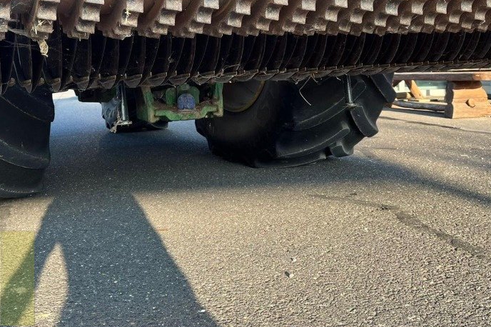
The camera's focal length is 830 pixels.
Prompt: The black rubber tire located at (x=297, y=120) to the point at (x=241, y=54), how far?
[A] 3 ft
[B] 2 ft
Response: A

Prompt: Tell me how far it is between the point at (x=199, y=58) and the point at (x=82, y=53).
[A] 4 ft
[B] 2 ft
[C] 1 ft
Response: C

Prompt: Say whether the point at (x=241, y=54) sits closer to the lens than the point at (x=287, y=126) does.
[A] No
[B] Yes
Response: B

